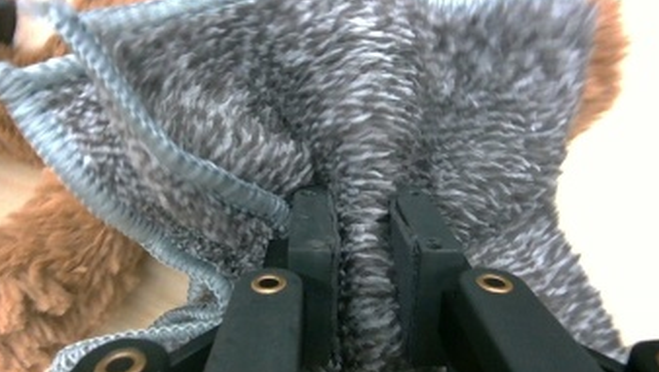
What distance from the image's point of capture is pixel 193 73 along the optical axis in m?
0.10

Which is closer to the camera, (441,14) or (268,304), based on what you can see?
(268,304)

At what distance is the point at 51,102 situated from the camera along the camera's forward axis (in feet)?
0.31

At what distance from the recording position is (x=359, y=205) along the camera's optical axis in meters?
0.10

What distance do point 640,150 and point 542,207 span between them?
172mm

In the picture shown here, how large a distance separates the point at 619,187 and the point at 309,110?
0.670 feet

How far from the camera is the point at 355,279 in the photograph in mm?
93

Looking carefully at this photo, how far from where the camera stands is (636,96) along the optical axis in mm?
261

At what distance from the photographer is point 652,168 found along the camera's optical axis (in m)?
0.24

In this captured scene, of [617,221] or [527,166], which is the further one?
[617,221]

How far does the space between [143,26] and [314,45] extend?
1.53 inches

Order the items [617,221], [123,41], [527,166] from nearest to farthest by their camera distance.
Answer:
[123,41] < [527,166] < [617,221]

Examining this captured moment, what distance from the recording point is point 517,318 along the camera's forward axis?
0.06m

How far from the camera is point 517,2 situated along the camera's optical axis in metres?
0.11

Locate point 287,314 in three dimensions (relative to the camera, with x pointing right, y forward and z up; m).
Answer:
(-0.006, 0.064, -0.019)

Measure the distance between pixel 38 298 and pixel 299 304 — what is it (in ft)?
0.43

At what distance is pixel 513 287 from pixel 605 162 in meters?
0.21

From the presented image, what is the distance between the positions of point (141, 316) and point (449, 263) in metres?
0.16

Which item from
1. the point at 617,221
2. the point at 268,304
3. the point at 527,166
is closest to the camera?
the point at 268,304

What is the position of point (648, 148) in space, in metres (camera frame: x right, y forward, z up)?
(0.181, 0.243, 0.021)

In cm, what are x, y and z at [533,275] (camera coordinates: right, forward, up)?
(5.5, 11.5, -2.4)

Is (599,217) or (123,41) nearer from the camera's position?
(123,41)

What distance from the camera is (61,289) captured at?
15.4 cm
